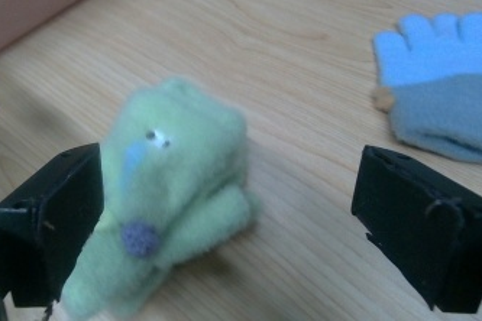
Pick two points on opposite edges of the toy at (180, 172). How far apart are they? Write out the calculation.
True size ≈ 10.4 cm
Endpoints: (147, 298), (202, 92)
Size in the image = sqrt((202 - 147)^2 + (298 - 92)^2) = 213 px
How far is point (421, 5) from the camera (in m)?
0.253
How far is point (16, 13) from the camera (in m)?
0.262
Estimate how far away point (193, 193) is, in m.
0.142
